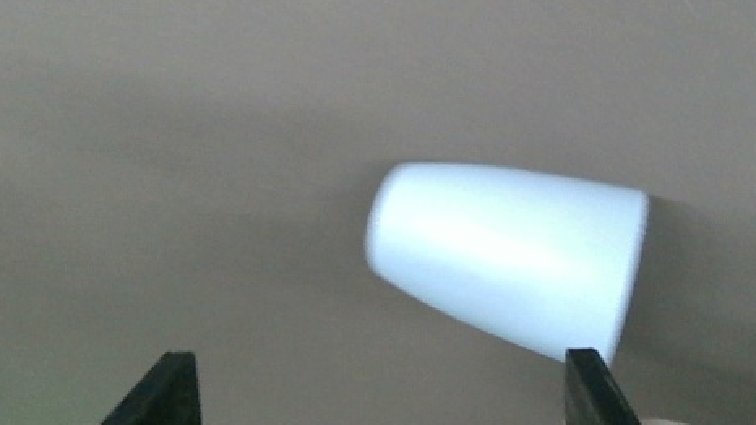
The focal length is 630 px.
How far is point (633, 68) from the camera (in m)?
0.281
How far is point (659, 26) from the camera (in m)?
0.274
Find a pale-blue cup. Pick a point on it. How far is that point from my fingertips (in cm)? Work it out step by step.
Where the fingertips would meet: at (384, 390), depth ≈ 16.4 cm
Pale-blue cup: at (506, 260), depth ≈ 24.9 cm
Ahead = object depth − fingertip depth = 24.9 − 16.4 = 8.5 cm
Right of the fingertips ≈ 4.3 cm
Down from the fingertips ≈ -2.0 cm
Straight-line distance = √(ahead² + right² + down²) = √(8.5² + 4.3² + (-2.0)²) = 9.7 cm
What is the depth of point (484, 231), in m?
0.254
